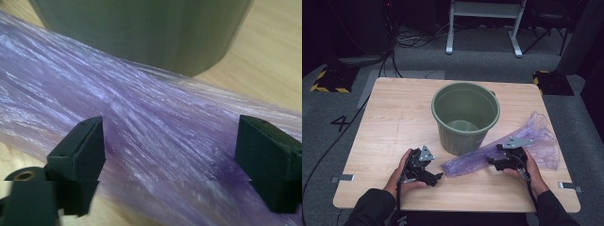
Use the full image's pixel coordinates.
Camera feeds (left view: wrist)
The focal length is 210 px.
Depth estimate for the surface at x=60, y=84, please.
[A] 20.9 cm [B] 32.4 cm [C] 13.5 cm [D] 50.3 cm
[C]
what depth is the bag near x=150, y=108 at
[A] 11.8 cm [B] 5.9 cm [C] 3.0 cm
[A]
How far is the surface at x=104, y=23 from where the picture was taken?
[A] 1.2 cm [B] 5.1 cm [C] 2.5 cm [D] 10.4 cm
[D]
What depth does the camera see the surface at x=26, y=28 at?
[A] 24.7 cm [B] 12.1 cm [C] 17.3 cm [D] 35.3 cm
[C]
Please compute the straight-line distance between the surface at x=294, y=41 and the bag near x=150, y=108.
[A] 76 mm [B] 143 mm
[B]
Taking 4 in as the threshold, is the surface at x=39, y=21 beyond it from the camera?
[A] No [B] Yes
[B]
